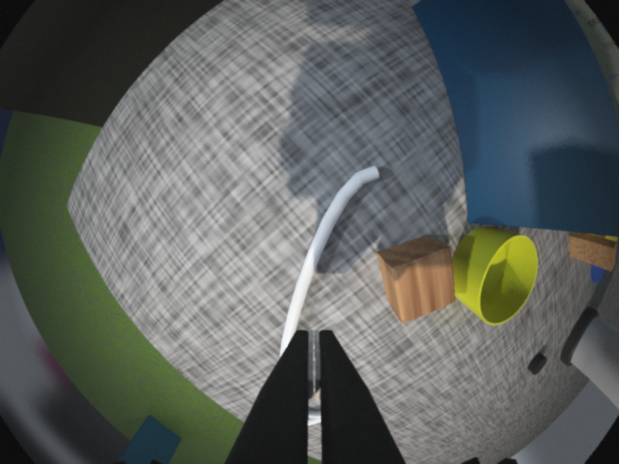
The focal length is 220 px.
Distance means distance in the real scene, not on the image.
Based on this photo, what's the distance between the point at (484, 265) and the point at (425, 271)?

Roughly 35 mm

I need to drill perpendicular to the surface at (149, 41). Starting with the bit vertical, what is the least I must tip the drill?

Roughly 90°

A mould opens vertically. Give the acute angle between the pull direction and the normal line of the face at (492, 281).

Roughly 1°

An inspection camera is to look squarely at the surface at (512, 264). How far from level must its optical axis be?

Roughly 1°

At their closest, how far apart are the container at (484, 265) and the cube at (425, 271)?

Roughly 12 mm

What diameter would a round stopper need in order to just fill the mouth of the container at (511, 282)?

Roughly 49 mm

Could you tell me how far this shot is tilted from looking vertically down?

Roughly 10°

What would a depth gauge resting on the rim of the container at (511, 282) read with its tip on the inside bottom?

Roughly 30 mm

